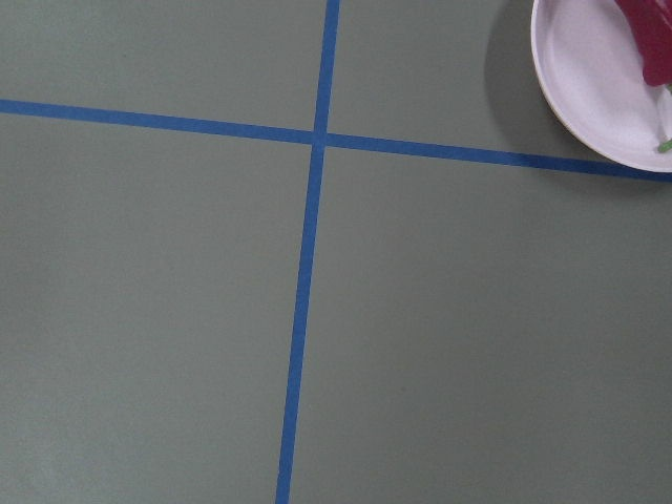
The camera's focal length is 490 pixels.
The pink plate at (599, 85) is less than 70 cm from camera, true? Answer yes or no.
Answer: yes
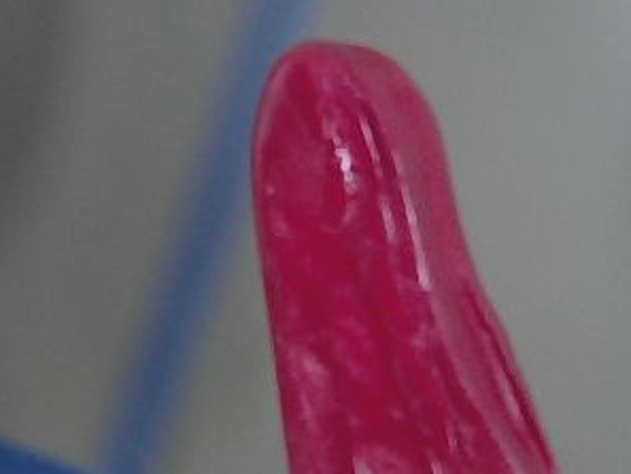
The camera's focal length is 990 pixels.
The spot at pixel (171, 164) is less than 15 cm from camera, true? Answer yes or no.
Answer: no
